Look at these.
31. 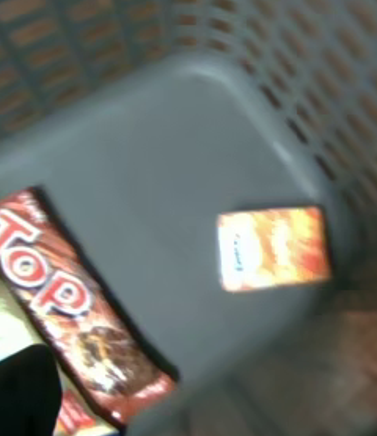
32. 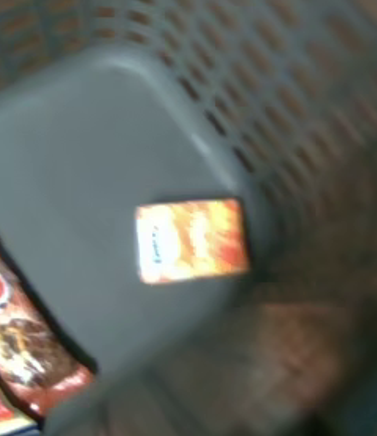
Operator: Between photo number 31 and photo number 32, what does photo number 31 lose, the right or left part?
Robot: right
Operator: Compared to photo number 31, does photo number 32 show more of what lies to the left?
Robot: no
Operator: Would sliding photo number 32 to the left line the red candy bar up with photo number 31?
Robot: no
